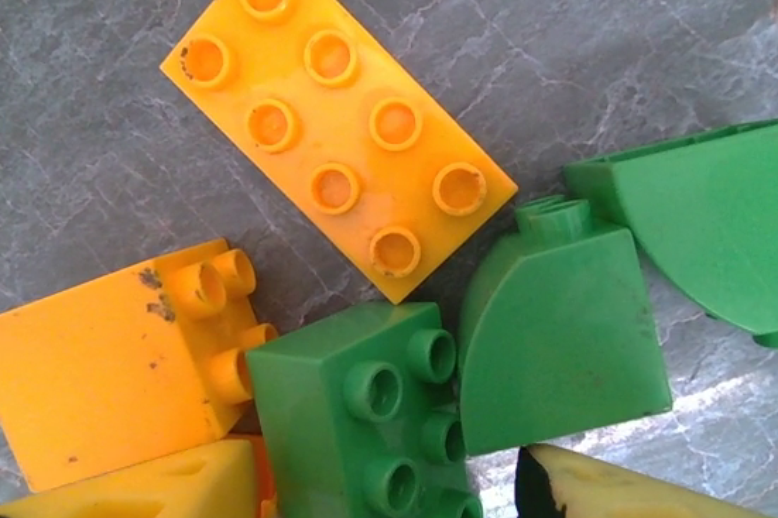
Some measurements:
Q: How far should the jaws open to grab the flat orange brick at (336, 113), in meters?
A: roughly 0.032m
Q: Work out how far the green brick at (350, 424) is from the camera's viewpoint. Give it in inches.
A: roughly 3.2in
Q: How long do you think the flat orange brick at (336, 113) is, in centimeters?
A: roughly 6.3cm
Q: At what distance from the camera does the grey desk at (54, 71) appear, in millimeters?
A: roughly 115mm
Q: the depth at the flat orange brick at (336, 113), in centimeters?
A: roughly 10.0cm
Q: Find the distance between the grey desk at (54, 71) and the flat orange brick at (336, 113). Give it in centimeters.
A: roughly 6.3cm
